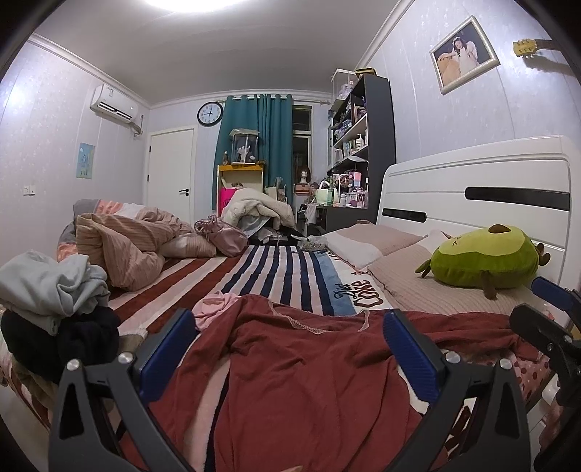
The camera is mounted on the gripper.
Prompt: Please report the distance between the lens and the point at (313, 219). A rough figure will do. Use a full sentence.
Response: From the viewpoint of this photo, the point at (313, 219) is 203 centimeters away.

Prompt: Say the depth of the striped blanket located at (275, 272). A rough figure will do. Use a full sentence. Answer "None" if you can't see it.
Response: The striped blanket located at (275, 272) is at a depth of 97 centimeters.

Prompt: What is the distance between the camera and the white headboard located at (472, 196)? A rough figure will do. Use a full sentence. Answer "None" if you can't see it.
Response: Measured from the camera, the white headboard located at (472, 196) is 69 centimeters away.

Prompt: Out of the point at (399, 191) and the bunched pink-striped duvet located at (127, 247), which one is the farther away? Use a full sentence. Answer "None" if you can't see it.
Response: Seen from the camera, of the point at (399, 191) and the bunched pink-striped duvet located at (127, 247) the further one is the point at (399, 191).

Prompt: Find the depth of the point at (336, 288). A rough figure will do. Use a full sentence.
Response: The picture puts the point at (336, 288) at a depth of 79 centimeters.

